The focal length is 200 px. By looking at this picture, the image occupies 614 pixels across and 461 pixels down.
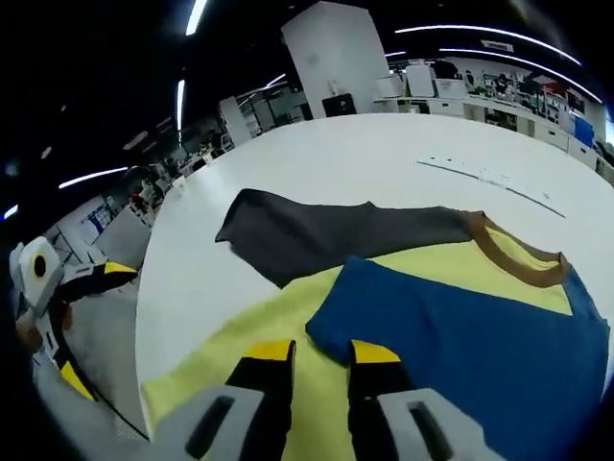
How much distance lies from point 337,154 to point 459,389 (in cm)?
49.7

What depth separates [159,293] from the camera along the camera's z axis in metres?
0.254

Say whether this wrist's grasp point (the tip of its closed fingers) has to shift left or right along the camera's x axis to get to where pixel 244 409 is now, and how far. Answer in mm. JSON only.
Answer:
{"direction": "left", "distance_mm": 36}

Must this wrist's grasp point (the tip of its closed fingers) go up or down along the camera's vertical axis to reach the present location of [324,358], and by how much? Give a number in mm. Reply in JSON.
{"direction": "down", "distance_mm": 24}

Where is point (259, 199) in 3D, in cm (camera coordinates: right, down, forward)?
(-9.3, -7.7, 30.9)

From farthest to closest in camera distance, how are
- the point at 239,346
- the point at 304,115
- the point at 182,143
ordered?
the point at 182,143, the point at 304,115, the point at 239,346

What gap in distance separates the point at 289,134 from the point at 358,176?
0.820 meters

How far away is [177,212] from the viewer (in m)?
0.562

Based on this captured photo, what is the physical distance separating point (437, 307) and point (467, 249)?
7.4 cm

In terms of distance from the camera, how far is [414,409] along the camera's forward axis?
0.046 metres

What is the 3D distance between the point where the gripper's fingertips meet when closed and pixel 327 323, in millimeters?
19

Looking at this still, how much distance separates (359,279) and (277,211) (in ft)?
0.545

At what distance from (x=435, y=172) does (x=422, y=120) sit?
1.657 feet

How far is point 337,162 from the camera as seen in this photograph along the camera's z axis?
1.339 ft

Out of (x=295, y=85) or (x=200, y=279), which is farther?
(x=295, y=85)

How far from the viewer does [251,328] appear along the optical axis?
0.543ft

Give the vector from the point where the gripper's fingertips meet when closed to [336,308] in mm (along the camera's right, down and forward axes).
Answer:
(3, -7, 27)

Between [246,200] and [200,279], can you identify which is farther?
[246,200]

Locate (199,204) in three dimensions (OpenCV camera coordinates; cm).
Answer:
(-35.7, -13.0, 52.5)

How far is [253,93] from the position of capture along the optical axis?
4.470 m

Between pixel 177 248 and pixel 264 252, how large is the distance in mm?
250

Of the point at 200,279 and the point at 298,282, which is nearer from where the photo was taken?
the point at 298,282

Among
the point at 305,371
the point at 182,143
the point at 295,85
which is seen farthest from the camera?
the point at 182,143

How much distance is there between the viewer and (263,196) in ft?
1.012

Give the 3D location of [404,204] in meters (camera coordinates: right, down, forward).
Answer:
(0.110, -0.055, 0.238)

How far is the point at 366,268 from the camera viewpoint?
0.576ft

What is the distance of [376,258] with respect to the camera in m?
0.184
